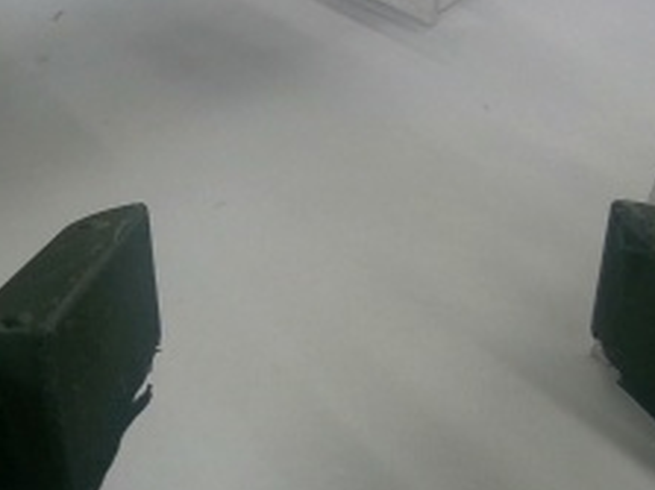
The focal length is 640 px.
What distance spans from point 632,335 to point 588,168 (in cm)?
15.6

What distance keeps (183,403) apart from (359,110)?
5.56 inches

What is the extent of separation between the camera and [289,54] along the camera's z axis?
29.7cm

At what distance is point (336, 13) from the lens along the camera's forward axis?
31.5cm

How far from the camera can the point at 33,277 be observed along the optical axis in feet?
0.262

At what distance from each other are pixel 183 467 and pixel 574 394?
0.359 feet

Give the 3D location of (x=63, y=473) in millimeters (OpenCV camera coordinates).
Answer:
(-30, 26, 72)

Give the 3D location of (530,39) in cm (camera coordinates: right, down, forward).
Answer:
(9.1, -9.2, 28.6)

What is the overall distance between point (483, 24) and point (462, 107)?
0.061 metres

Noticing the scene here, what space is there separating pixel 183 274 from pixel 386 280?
2.71 inches

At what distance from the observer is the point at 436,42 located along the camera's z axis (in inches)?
11.45

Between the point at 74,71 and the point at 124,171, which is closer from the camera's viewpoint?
the point at 124,171

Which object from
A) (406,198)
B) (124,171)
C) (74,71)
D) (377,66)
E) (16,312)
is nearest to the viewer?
(16,312)

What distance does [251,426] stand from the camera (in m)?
0.180

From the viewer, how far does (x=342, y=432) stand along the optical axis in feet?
0.577

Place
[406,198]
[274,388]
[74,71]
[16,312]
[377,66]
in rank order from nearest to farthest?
[16,312], [274,388], [406,198], [377,66], [74,71]

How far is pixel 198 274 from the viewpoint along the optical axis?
0.218 metres

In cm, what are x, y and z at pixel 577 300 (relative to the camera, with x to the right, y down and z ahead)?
(7.7, 1.7, 19.6)

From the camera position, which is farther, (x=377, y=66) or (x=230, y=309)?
(x=377, y=66)

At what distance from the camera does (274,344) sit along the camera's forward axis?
7.74 inches

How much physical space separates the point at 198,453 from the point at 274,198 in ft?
0.322

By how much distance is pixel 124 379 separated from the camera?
88mm
